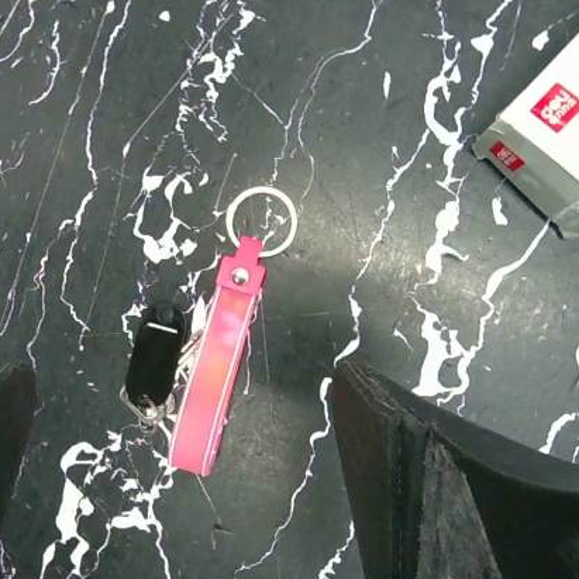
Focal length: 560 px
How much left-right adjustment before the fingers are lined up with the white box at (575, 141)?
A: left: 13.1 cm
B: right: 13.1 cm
B: right: 13.1 cm
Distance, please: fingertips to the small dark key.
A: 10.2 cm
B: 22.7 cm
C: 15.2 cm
A: 10.2 cm
